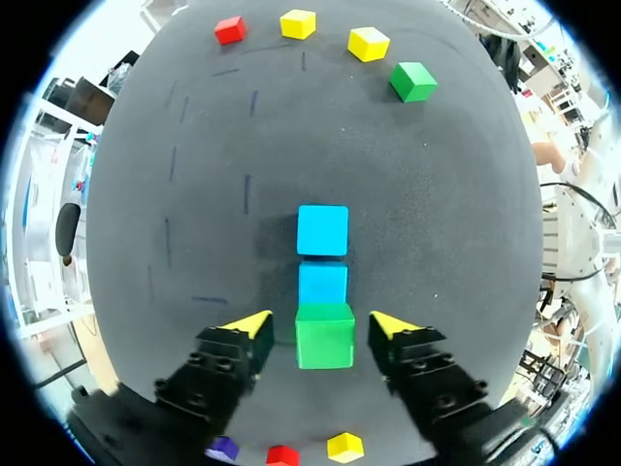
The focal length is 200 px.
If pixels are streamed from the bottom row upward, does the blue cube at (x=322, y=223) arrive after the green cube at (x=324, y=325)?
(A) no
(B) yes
(B)
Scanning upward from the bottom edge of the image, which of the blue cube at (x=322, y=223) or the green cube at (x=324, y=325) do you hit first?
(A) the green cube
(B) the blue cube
(A)
